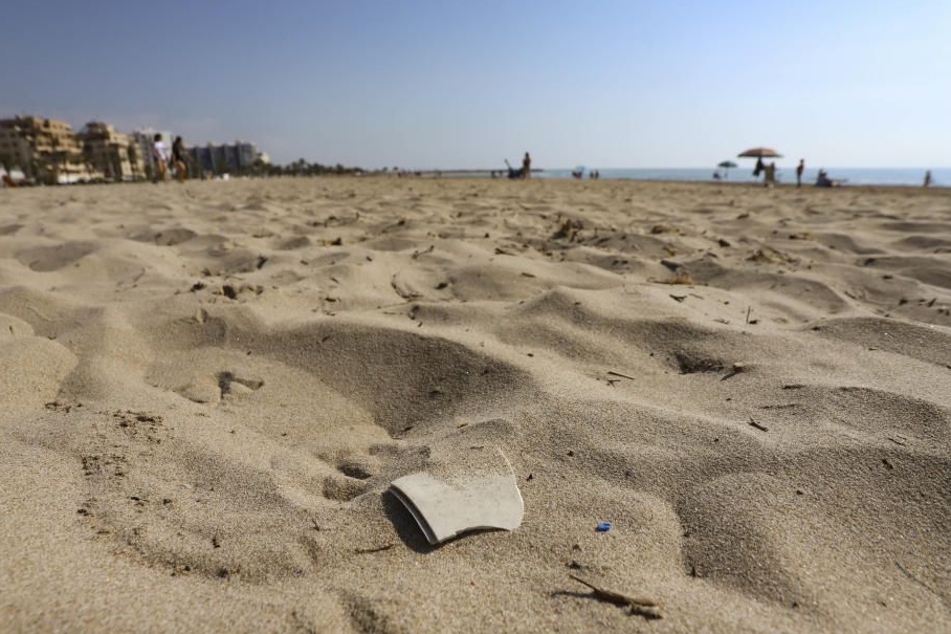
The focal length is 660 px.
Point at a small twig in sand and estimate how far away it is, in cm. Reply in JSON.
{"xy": [625, 600], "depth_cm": 34.1}
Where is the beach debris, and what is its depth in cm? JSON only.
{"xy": [462, 502], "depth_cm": 37.6}
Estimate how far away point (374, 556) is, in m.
0.36
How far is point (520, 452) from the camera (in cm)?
40.1
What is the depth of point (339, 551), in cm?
36.2
